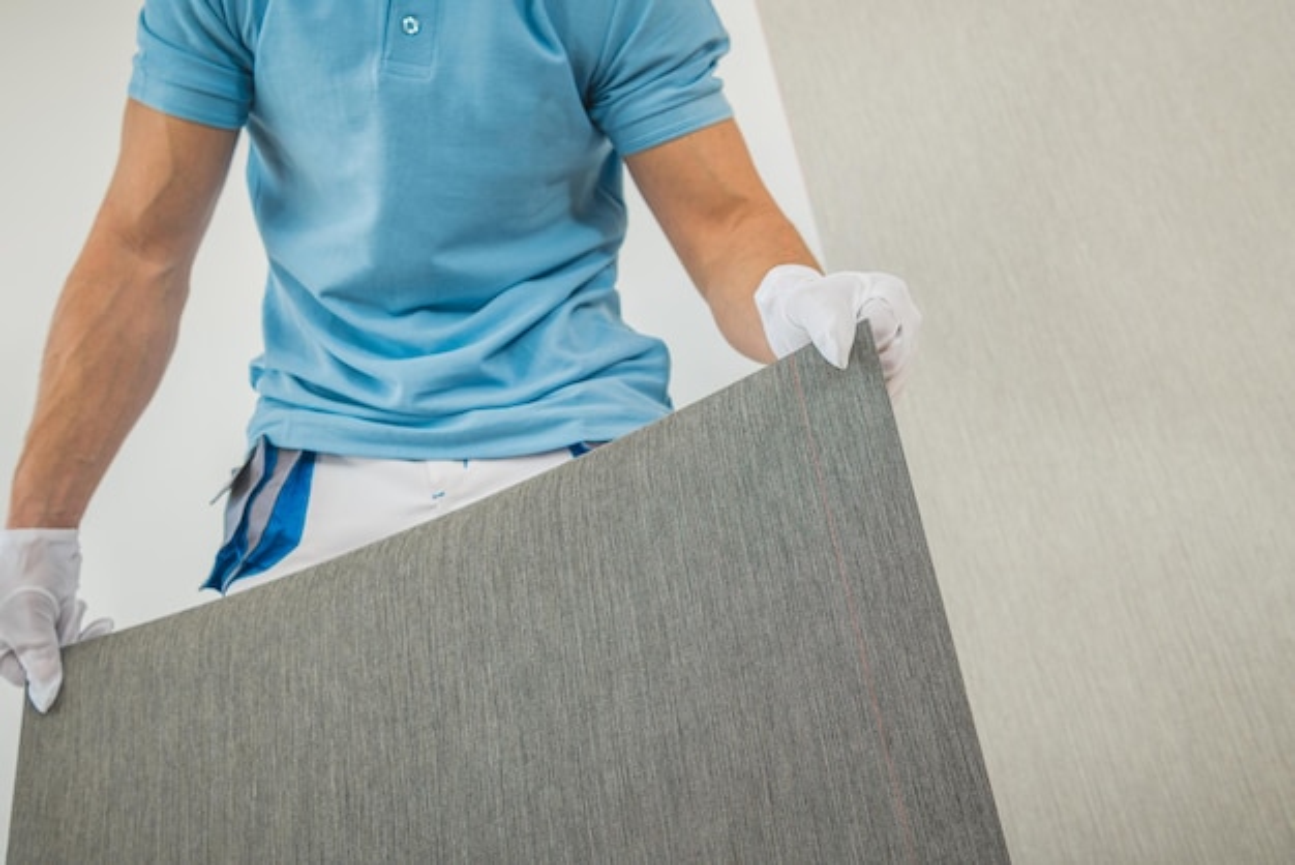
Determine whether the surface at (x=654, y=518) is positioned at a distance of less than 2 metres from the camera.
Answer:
Yes.
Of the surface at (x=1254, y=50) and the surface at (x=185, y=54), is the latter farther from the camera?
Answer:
No.
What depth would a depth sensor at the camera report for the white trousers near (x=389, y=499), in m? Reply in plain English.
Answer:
1.83 metres from the camera.
